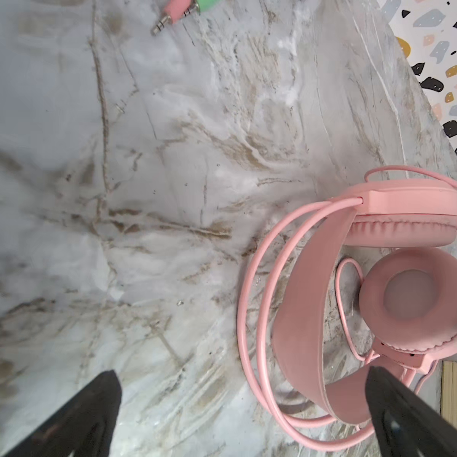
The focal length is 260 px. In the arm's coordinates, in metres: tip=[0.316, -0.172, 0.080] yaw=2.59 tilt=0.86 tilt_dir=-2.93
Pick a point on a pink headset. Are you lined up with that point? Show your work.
Pink headset: pixel (421, 310)
Where the gripper would land if lowered vertically: (162, 343)
Gap right in the image: about 0.210 m
Gap up in the image: about 0.004 m
Image right, in the arm's axes = (cos(yaw), sin(yaw)) = (cos(2.59), sin(2.59)) = (-0.852, 0.524)
Image up, in the arm's axes = (-sin(yaw), cos(yaw)) = (-0.524, -0.852)
Move = gap right * image right + gap up * image up = 0.210 * (-0.852, 0.524) + 0.004 * (-0.524, -0.852) = (-0.181, 0.107) m
Target = tip + move = (0.316, -0.172) + (-0.181, 0.107) = (0.135, -0.065) m
Distance to move = sqrt((-0.181)^2 + 0.107^2) = 0.210 m
Lined up (within 0.02 m)? 0.210 >= 0.02, so no
